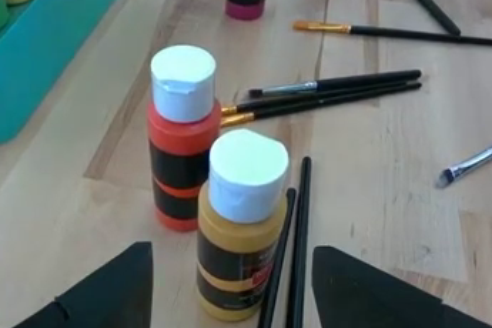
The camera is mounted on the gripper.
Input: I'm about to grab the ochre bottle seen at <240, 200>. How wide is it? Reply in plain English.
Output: For the ochre bottle seen at <240, 200>, the width is 1.3 inches.
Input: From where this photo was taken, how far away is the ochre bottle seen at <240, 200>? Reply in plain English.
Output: Seen from the camera, the ochre bottle seen at <240, 200> lies at a depth of 6.3 inches.
